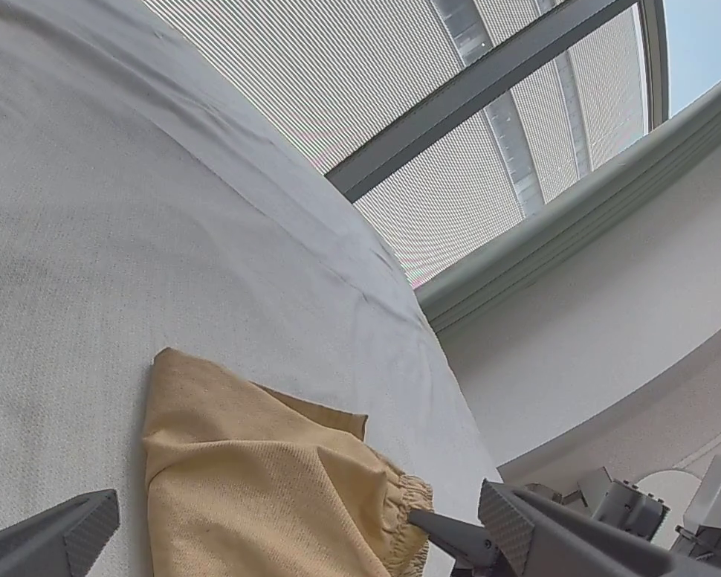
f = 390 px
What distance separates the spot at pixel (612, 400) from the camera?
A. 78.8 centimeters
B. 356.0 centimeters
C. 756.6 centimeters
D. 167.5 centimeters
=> D
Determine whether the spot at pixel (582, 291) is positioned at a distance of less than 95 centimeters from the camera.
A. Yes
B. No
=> B
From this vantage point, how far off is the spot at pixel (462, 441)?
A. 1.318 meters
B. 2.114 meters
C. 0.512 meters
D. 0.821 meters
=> D
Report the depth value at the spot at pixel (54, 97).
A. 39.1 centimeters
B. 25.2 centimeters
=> B
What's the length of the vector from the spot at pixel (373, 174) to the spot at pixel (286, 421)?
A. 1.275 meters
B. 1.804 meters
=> A
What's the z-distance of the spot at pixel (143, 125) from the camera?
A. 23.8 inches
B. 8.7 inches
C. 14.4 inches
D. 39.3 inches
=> C
